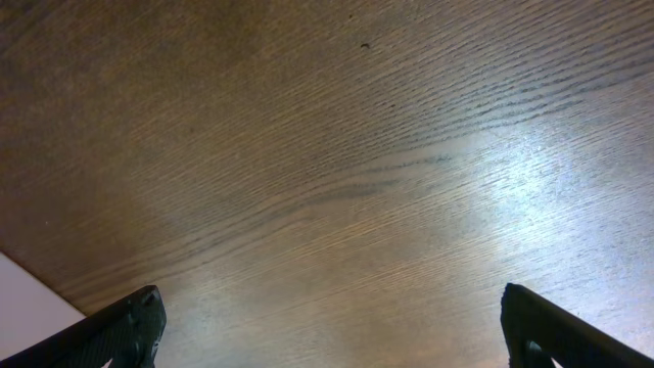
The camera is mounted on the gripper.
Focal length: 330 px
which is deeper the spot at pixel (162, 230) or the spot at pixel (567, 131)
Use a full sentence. Between the spot at pixel (567, 131) and the spot at pixel (162, 230), the one that lies farther from the camera is the spot at pixel (162, 230).
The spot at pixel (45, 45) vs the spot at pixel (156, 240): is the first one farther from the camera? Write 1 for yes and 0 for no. 0
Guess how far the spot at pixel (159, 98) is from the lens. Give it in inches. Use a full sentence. The spot at pixel (159, 98) is at a depth of 7.3 inches.
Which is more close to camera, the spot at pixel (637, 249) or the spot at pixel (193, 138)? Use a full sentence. Comparing how far the spot at pixel (637, 249) and the spot at pixel (193, 138) are from the camera, the nearer is the spot at pixel (193, 138).
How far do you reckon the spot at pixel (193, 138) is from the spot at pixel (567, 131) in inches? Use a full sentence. Going straight from the spot at pixel (193, 138) to the spot at pixel (567, 131) covers 8.8 inches.
